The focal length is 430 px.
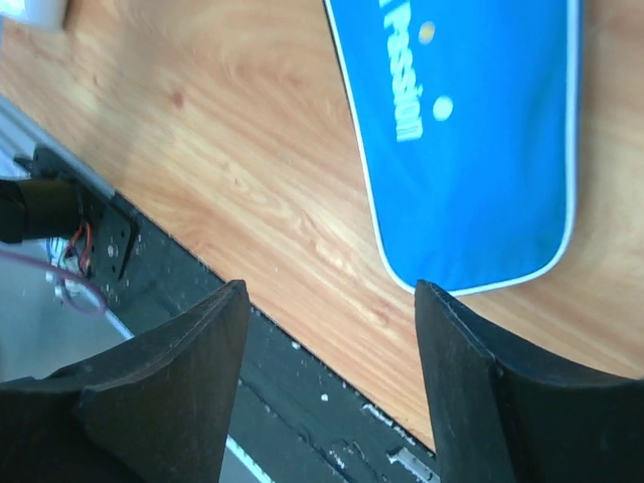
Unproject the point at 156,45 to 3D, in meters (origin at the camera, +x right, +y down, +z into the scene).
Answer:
(-0.149, -0.177, 0.390)

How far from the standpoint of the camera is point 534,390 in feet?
0.194

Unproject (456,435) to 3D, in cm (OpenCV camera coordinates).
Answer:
(3.1, 4.4, 9.7)

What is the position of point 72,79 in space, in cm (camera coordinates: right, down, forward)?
(-26.9, -17.5, 46.8)

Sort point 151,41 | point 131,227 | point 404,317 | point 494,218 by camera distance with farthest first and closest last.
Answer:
point 131,227 → point 151,41 → point 404,317 → point 494,218

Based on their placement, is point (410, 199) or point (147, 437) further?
point (410, 199)

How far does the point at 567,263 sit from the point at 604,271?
0.017 meters

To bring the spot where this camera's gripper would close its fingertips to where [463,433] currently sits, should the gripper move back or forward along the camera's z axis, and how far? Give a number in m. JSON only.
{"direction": "back", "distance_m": 0.058}

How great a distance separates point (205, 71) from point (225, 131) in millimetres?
55

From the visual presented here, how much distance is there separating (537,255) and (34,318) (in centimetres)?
59.7

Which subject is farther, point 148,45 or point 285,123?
point 148,45

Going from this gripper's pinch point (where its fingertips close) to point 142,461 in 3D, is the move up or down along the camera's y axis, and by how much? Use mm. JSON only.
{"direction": "down", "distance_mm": 18}

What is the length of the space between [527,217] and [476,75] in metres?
0.074

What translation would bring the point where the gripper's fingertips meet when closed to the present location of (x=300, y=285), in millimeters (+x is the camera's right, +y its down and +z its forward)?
(-13, 16, 177)

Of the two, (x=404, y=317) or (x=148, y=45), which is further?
(x=148, y=45)

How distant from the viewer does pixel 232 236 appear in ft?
1.178

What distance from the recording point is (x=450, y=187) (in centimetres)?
22.4

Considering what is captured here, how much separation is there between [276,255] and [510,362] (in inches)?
10.61

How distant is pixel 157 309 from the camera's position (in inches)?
16.35

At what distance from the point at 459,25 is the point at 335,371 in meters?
0.235

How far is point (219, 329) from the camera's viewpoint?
113mm

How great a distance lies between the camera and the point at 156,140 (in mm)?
401

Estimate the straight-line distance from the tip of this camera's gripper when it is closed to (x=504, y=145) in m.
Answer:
0.128

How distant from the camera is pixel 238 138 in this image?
346 mm

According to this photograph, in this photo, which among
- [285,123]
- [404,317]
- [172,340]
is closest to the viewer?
[172,340]

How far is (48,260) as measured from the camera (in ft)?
1.712

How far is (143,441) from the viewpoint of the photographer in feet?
0.228
